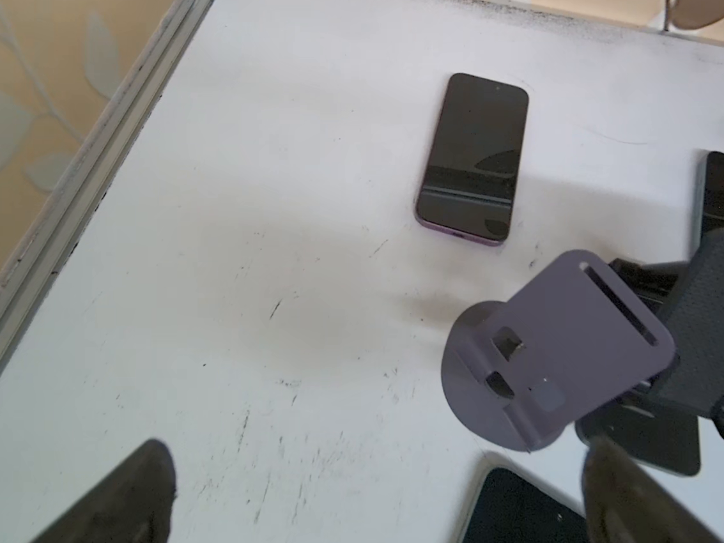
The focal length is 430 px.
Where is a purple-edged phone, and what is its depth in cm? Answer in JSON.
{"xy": [471, 159], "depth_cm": 33.8}
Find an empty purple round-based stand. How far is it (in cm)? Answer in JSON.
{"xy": [564, 343], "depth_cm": 19.9}
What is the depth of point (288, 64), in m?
0.384
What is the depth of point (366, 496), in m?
0.236
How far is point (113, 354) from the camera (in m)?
0.264
